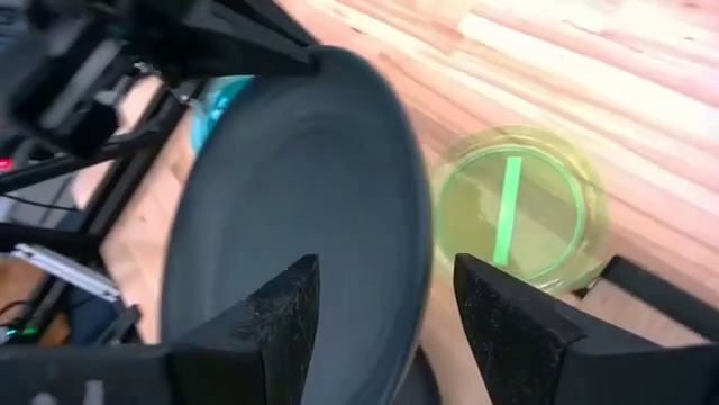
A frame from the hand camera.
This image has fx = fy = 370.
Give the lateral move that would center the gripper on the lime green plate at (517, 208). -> 0.129 meters right
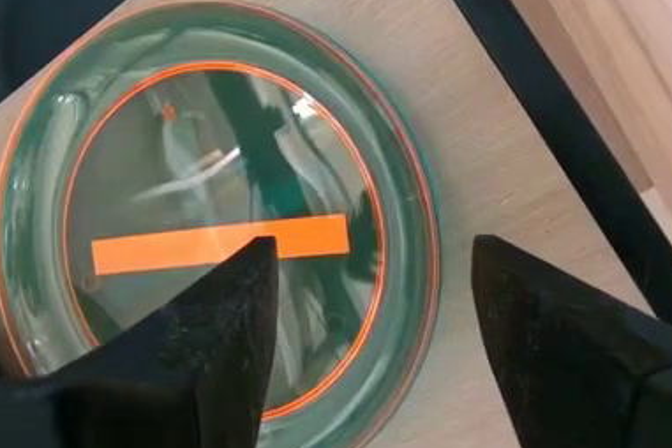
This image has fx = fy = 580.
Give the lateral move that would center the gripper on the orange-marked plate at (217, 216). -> 0.046 meters left
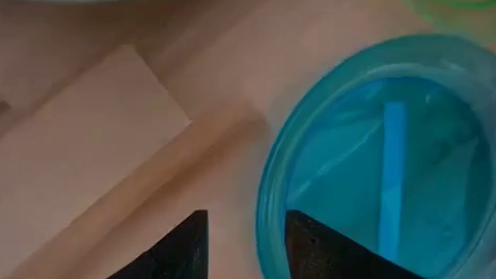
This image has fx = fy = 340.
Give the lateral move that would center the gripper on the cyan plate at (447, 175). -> 0.110 meters right
